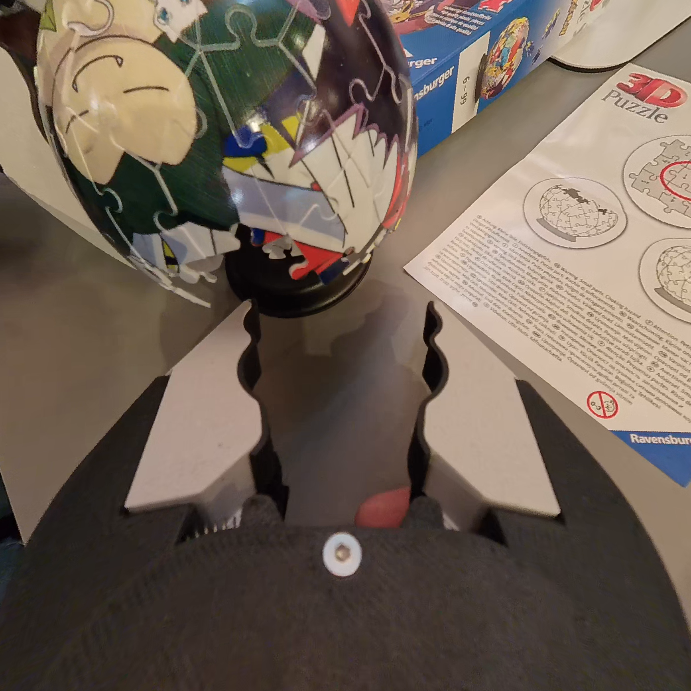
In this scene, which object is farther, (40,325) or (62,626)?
(40,325)

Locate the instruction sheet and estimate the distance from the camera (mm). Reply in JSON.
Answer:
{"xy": [579, 249], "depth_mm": 167}

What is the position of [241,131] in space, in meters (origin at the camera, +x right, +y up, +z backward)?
(-0.024, 0.050, -0.072)

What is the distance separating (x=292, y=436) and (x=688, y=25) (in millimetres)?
364

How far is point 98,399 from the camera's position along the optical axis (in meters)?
0.178

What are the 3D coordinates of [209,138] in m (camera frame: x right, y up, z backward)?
(-0.031, 0.048, -0.072)

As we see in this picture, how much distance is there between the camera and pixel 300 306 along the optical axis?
175 mm

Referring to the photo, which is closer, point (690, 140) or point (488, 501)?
point (488, 501)

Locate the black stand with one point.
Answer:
[289,286]

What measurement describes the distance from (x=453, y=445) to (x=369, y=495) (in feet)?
0.281

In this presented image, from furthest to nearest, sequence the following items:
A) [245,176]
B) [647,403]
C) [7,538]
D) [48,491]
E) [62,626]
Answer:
1. [7,538]
2. [48,491]
3. [647,403]
4. [245,176]
5. [62,626]

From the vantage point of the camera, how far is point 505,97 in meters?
0.210

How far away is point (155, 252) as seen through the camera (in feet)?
0.300

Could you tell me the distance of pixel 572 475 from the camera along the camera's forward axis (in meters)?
0.067

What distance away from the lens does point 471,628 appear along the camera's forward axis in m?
0.044

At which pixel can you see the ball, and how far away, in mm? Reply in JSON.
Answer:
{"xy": [215, 125], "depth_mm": 71}

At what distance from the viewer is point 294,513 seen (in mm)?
147

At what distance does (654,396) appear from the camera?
0.465 ft

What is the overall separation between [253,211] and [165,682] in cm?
8.6
